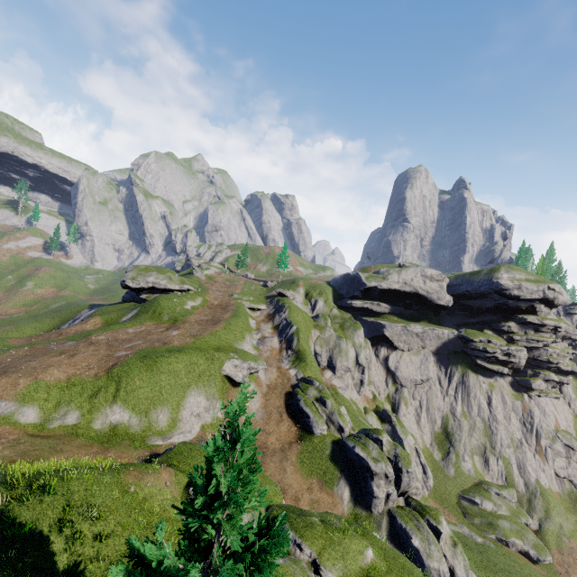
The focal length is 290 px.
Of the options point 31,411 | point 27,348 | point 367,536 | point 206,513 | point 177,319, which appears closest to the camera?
point 206,513

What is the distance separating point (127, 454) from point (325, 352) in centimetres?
3721

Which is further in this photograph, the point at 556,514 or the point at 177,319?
the point at 556,514

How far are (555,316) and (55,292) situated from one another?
120 meters

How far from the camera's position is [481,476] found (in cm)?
5112

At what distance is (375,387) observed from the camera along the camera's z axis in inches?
2292

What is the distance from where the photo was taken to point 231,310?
50.0m

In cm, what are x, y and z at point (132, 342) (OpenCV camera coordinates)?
(-1916, 657, 3534)

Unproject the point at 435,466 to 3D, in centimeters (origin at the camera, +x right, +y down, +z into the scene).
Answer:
(2604, 3165, 5128)

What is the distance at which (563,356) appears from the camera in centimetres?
6081

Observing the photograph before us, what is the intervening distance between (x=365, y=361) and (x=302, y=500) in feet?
109

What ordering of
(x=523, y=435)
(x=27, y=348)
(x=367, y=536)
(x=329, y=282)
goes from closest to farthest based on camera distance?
(x=367, y=536)
(x=27, y=348)
(x=523, y=435)
(x=329, y=282)

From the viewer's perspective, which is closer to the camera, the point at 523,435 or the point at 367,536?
the point at 367,536

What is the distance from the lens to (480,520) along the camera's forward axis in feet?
144

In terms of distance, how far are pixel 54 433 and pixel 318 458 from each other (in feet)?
78.3

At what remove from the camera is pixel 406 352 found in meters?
62.2

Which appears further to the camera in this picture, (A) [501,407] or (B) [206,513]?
(A) [501,407]

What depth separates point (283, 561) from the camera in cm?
1419

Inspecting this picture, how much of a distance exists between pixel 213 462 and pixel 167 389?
86.6 ft

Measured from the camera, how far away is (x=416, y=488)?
28375 mm

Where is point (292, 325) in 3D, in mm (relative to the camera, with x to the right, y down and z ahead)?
(688, 6347, 48938)

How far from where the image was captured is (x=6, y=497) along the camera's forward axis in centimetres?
1420

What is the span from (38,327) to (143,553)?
2722 inches
